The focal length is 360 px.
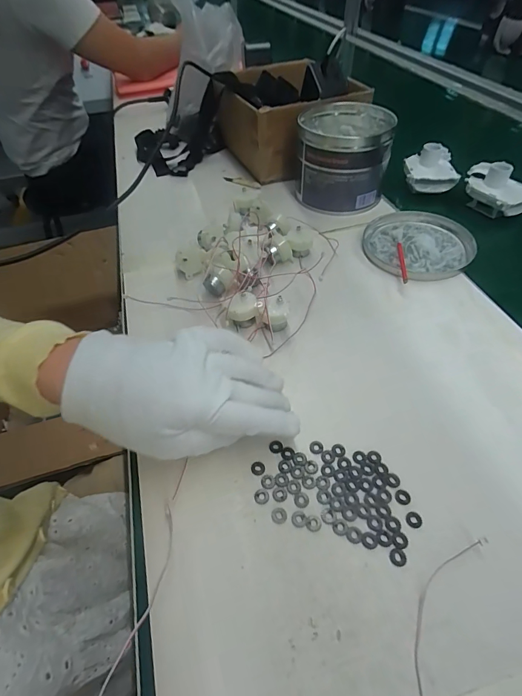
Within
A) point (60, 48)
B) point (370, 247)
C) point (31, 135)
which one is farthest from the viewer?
point (31, 135)

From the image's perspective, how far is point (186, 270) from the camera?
42.3 cm

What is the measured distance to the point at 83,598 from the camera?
11.56 inches

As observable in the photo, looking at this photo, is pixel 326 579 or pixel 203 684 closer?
pixel 203 684

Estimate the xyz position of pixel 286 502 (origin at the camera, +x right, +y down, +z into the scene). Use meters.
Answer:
(0.018, 0.112, 0.262)

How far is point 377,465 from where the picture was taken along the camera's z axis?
27.7 centimetres

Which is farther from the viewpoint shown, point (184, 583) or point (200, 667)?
point (184, 583)

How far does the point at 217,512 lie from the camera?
254 millimetres

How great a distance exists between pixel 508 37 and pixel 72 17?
1150mm

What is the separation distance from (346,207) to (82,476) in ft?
1.68

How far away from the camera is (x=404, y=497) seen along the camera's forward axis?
0.26 metres

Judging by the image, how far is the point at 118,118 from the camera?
2.540ft

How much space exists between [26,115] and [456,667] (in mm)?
1186

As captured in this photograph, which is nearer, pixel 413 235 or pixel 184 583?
pixel 184 583

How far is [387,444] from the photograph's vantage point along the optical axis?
0.29 meters

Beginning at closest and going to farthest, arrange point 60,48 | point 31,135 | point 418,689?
point 418,689 → point 60,48 → point 31,135

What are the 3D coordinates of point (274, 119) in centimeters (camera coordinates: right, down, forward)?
(1.8, -32.0, 50.7)

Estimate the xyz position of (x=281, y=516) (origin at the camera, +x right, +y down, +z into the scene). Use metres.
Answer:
(0.014, 0.119, 0.256)

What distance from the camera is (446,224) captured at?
477 mm

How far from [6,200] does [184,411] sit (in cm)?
210.0

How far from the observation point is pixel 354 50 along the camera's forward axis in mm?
1319

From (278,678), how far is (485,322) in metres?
0.35

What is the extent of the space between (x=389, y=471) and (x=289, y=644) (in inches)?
5.09
